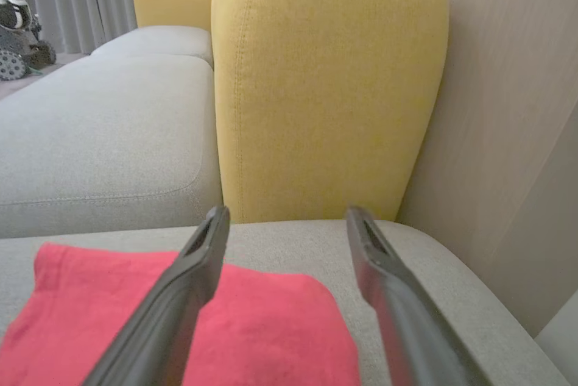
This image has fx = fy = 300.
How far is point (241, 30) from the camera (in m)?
0.345
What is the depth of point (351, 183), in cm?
46.2
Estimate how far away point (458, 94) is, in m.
0.397
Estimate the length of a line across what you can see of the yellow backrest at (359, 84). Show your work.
True size: about 30.2 cm
Edges: (215, 84), (438, 84)
Apparent size = 438 - 215 = 223 px
